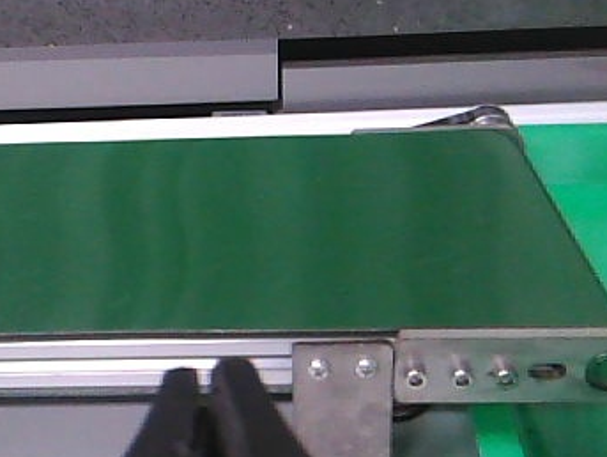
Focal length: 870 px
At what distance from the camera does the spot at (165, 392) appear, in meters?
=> It's roughly 0.103 meters from the lens.
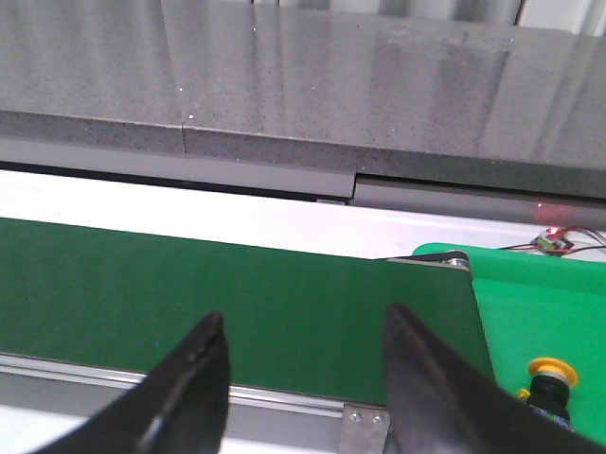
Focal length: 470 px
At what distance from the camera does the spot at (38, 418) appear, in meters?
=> It's roughly 0.375 meters from the lens.
